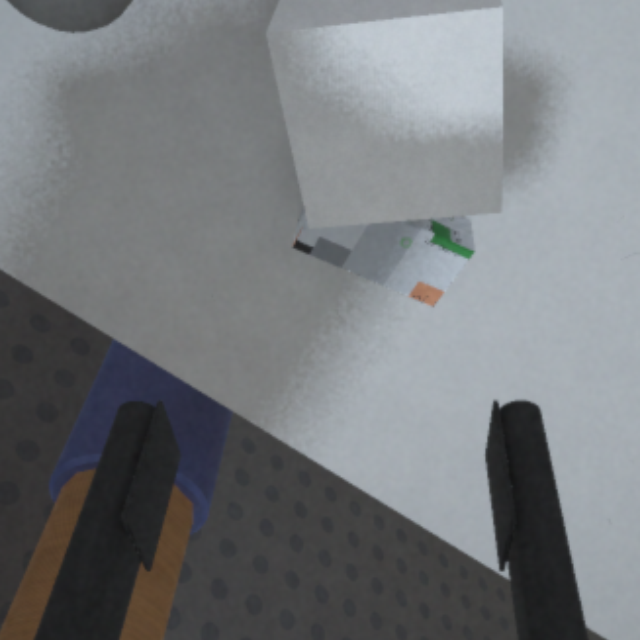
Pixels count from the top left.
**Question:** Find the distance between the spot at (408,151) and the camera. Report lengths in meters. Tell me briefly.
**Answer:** The spot at (408,151) has a depth from the camera of 0.197 m.

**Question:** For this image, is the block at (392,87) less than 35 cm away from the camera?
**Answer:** yes

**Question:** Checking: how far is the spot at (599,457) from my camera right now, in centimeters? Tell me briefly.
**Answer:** From where the picture was taken, the spot at (599,457) is about 37.4 cm away.

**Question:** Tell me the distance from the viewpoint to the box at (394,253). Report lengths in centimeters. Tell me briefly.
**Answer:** The depth of the box at (394,253) is 26.6 cm.

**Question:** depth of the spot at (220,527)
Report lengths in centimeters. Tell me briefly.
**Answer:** Along the camera's viewing axis, the spot at (220,527) is 73.2 cm out.

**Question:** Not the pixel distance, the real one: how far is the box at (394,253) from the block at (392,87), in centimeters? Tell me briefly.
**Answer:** Measured in 3D, the distance from the box at (394,253) to the block at (392,87) is 9.0 cm.

